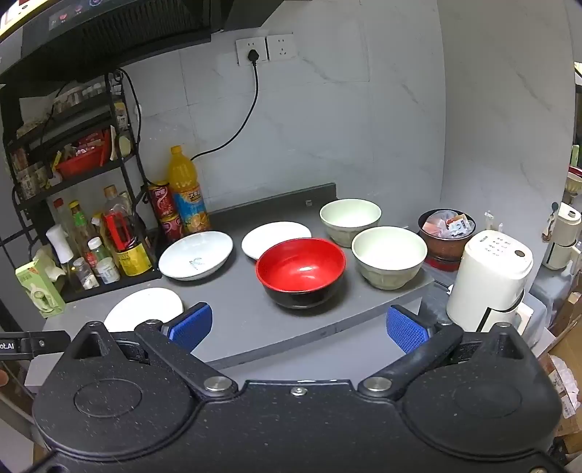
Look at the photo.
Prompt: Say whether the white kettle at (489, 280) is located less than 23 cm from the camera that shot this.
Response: No.

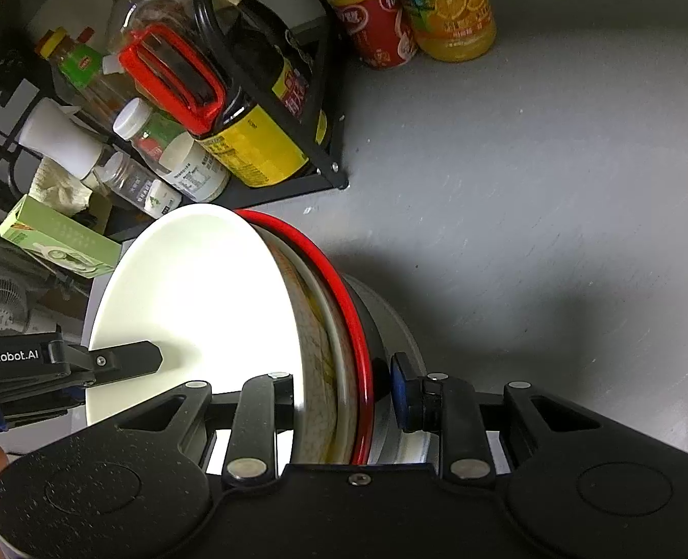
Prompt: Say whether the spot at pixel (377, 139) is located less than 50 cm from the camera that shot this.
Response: Yes.

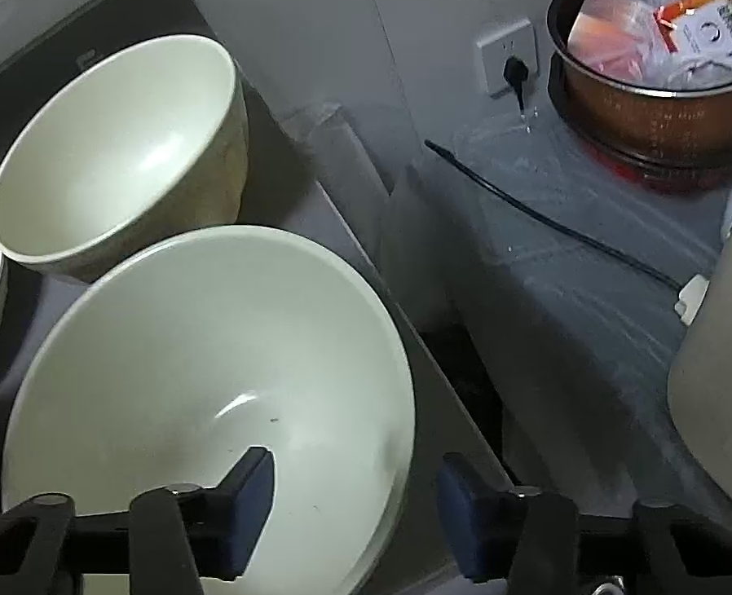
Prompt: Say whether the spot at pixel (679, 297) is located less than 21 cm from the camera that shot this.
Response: No.

